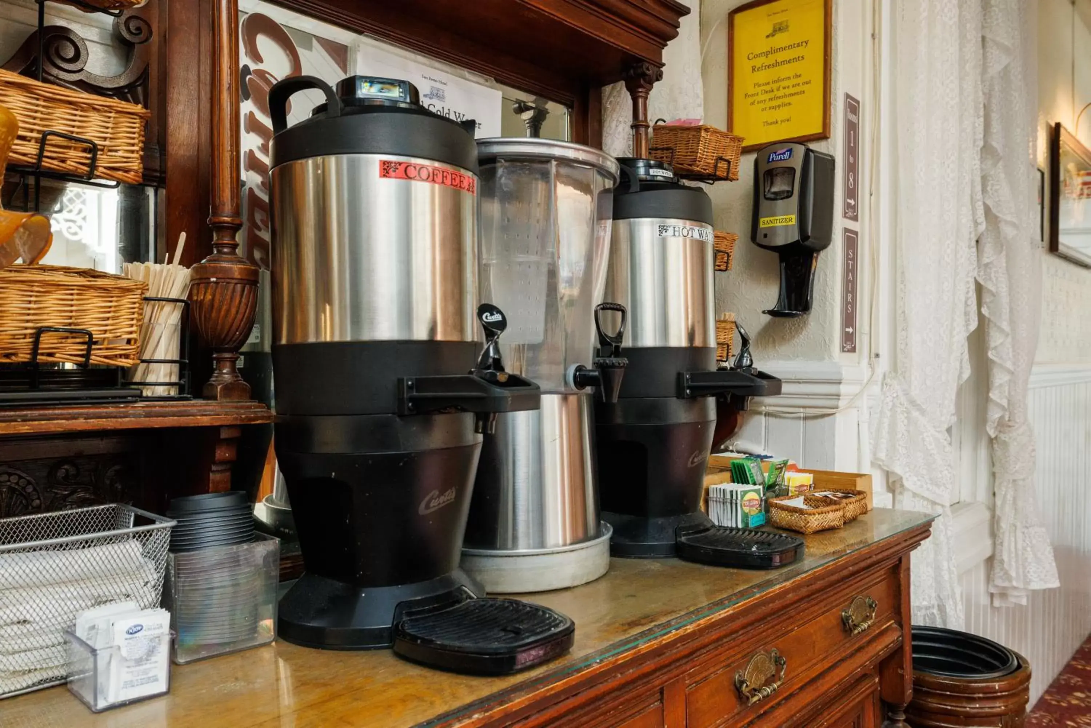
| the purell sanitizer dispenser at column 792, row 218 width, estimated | 0.15 m |
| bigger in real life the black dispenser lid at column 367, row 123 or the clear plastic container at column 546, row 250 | the clear plastic container |
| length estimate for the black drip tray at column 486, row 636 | 0.18 m |
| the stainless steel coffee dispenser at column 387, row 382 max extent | 0.60 m |
